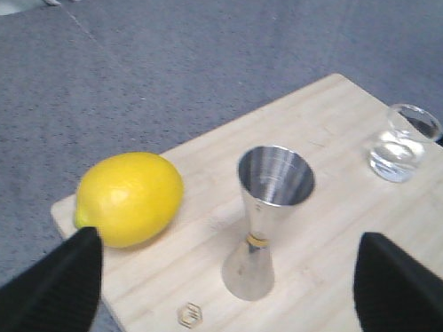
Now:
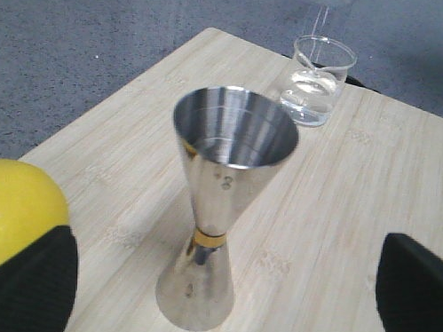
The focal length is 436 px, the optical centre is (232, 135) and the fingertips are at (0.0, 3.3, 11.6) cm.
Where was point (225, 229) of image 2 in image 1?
[267, 237]
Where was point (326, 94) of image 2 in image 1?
[413, 157]
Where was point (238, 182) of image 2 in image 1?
[265, 210]
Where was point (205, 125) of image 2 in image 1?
[261, 168]
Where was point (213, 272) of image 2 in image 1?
[256, 263]
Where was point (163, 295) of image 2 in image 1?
[226, 267]
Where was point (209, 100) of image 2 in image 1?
[265, 154]
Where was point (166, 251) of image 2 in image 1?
[237, 240]
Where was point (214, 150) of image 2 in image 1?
[266, 184]
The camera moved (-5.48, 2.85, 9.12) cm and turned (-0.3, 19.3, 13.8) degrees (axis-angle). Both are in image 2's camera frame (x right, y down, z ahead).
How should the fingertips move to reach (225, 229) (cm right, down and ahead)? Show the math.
Same point in image 1: (267, 237)
Lens distortion: small
Corrected for the turn = (267, 237) rotated by (0.3, -19.3, -13.8) degrees = (143, 243)
Shift in x = 143 − 225 = -82 px
Pixels from centre = 143 − 232 = -89 px
Depth = (focal length × move right − pixels from centre × move ahead) / shift = (436 × (-5.48) − (-89) × 9.12) / (-82) = (-2389.28 − (-811.68)) / (-82) = -1577.6 / (-82) = 19.2 cm
Right of the camera = (x − centre x) × depth / focal length = (225 − 232) × 19.2 / 436 = -0.3 cm
Down from the camera = (y − centre y) × depth / focal length = (229 − 135) × 19.2 / 436 = 4.1 cm
Offset = (right, down, depth) − fingertips = (-0.3, 4.1, 19.2) − (0.0, 3.3, 11.6) = (-0.3, 0.8, 7.6) cm
Would the fingertips close on that exact spot? no
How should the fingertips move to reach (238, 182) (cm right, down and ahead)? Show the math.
Same point in image 1: (265, 210)
Lens distortion: small
Corrected for the turn = (265, 210) rotated by (0.3, -19.3, -13.8) degrees = (134, 217)
Shift in x = 134 − 238 = -104 px
Pixels from centre = 134 − 232 = -98 px
Depth = (focal length × move right − pixels from centre × move ahead) / shift = (436 × (-5.48) − (-98) × 9.12) / (-104) = (-2389.28 − (-893.76)) / (-104) = -1495.52 / (-104) = 14.4 cm
Right of the camera = (x − centre x) × depth / focal length = (238 − 232) × 14.4 / 436 = 0.2 cm
Down from the camera = (y − centre y) × depth / focal length = (182 − 135) × 14.4 / 436 = 1.6 cm
Offset = (right, down, depth) − fingertips = (0.2, 1.6, 14.4) − (0.0, 3.3, 11.6) = (0.2, -1.7, 2.8) cm
Would the fingertips close on that exact spot? no
